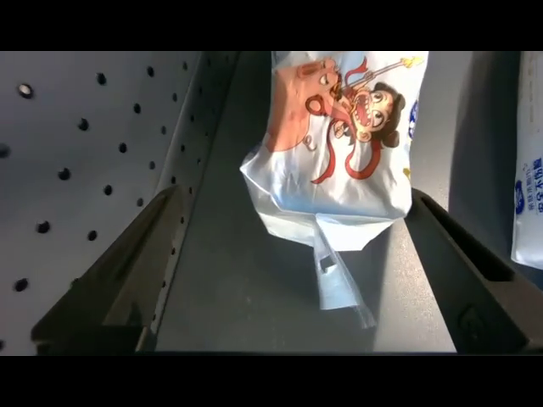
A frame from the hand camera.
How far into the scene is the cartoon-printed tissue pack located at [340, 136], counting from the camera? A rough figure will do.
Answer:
That's 10 cm.
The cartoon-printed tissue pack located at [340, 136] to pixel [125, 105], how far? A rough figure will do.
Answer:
Just about 13 cm.
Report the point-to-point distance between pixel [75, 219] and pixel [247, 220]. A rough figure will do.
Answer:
My estimate is 12 cm.
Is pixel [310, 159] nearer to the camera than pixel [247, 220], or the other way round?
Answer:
The closer one is pixel [310, 159].
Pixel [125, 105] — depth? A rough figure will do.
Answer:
Around 16 cm.
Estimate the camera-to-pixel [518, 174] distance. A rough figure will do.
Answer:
That's 18 cm.
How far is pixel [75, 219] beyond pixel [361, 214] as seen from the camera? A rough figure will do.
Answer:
4 cm, approximately.
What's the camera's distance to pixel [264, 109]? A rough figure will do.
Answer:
25 cm from the camera.
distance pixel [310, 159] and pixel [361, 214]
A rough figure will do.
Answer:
Around 3 cm.
